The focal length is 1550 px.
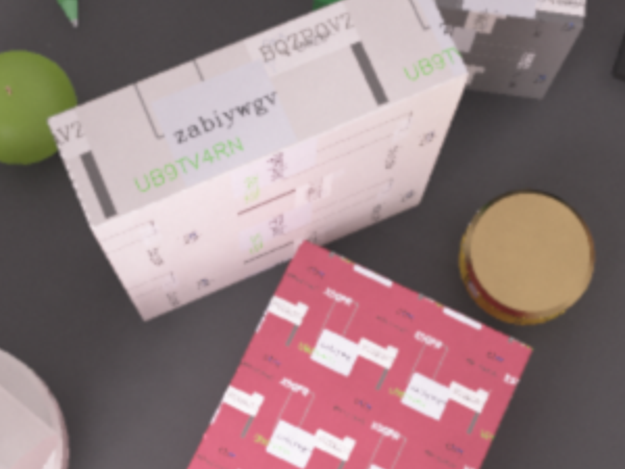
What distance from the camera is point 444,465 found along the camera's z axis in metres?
0.94

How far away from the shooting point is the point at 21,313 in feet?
3.32

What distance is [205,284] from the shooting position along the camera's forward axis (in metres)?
0.98

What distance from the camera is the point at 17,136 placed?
0.98 metres

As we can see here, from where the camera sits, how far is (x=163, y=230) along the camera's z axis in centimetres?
79.3

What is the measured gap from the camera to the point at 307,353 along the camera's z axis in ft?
3.13
